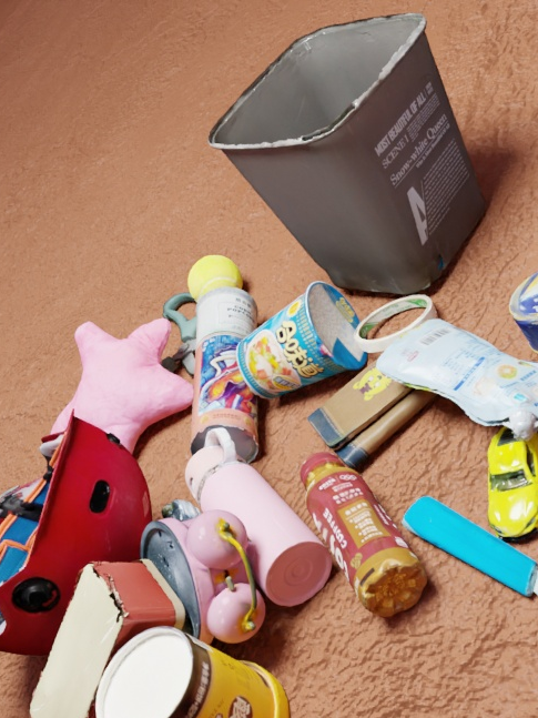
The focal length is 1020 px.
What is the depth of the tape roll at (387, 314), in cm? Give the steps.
Edges: (357, 345), (431, 298)
True size ~ 8.8 cm
Size in the image = sqrt((431 - 357)**2 + (345 - 298)**2) = 88 px
Distance from the camera = focal length * true size / size in the image = 1020 * 8.8 / 88 = 102.0 cm
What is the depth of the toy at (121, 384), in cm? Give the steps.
Edges: (67, 403), (191, 402)
True size ~ 14.0 cm
Size in the image = sqrt((191 - 67)**2 + (403 - 402)**2) = 124 px
Distance from the camera = focal length * true size / size in the image = 1020 * 14.0 / 124 = 115.2 cm
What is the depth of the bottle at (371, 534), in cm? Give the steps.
Edges: (312, 454), (407, 610)
True size ~ 15.6 cm
Size in the image = sqrt((407 - 312)**2 + (610 - 454)**2) = 183 px
Distance from the camera = focal length * true size / size in the image = 1020 * 15.6 / 183 = 87.0 cm
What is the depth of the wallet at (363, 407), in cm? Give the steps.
Edges: (347, 465), (427, 391)
True size ~ 10.4 cm
Size in the image = sqrt((427 - 347)**2 + (465 - 391)**2) = 109 px
Distance from the camera = focal length * true size / size in the image = 1020 * 10.4 / 109 = 97.3 cm
